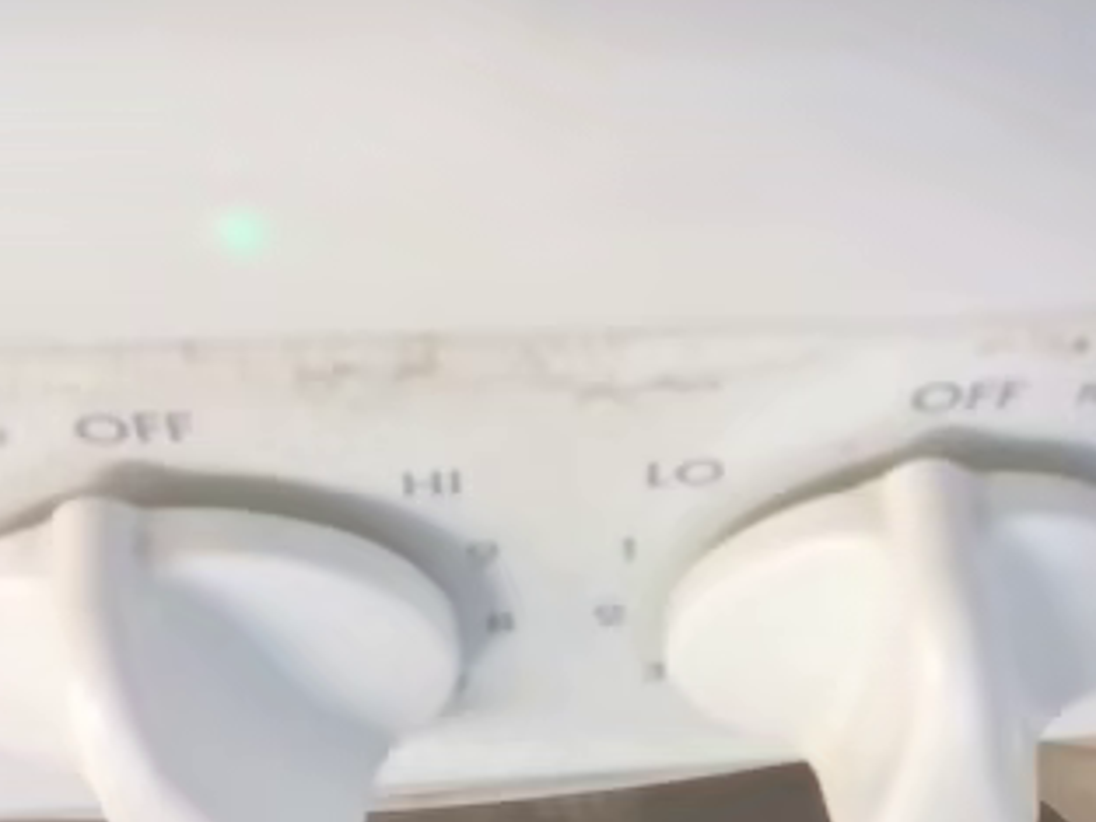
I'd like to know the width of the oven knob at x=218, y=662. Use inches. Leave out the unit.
1.1
